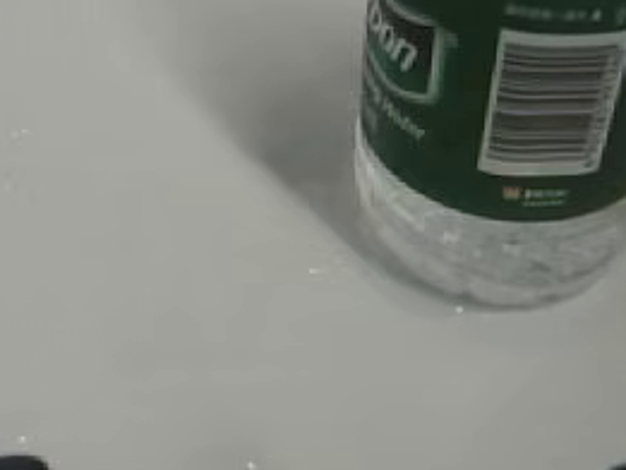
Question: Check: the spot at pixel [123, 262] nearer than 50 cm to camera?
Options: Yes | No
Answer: Yes

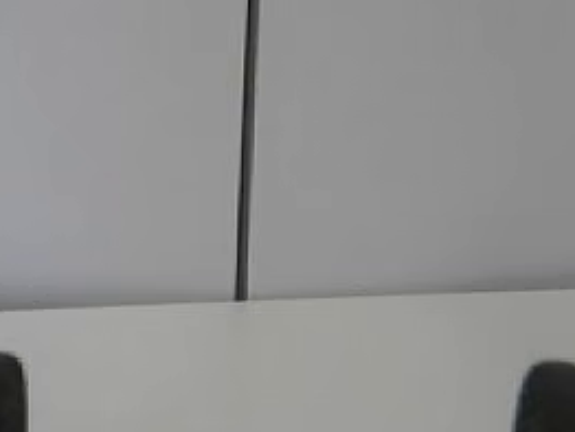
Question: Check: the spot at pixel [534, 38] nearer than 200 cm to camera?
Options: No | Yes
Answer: Yes

